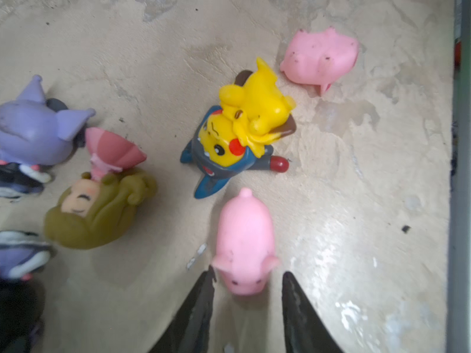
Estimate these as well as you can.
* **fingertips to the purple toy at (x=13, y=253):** 11.1 cm
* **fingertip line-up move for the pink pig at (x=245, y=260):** 0.1 cm to the left / 1.1 cm up
